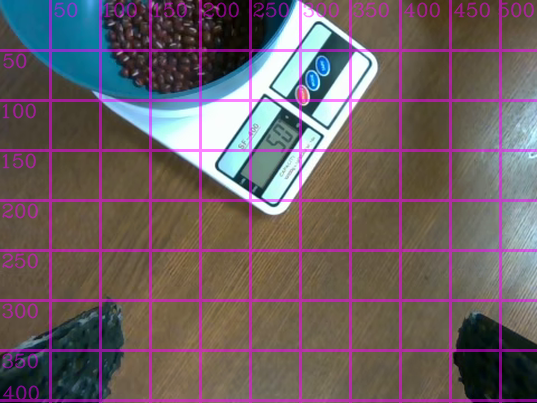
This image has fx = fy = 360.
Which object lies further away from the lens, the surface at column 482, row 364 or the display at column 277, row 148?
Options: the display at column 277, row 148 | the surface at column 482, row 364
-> the display at column 277, row 148
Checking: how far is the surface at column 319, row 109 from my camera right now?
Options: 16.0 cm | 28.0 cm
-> 28.0 cm
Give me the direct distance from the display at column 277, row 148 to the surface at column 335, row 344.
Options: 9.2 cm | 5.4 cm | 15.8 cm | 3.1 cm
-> 15.8 cm
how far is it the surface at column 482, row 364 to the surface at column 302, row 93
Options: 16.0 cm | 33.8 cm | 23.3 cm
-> 23.3 cm
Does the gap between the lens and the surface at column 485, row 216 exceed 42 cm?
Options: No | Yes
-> No
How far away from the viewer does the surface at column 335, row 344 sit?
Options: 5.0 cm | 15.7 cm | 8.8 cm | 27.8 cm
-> 27.8 cm
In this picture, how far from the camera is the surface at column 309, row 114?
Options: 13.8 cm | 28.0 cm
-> 28.0 cm
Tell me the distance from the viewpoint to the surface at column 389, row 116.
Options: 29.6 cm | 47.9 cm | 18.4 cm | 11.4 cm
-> 29.6 cm
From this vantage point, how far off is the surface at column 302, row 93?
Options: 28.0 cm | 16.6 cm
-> 28.0 cm
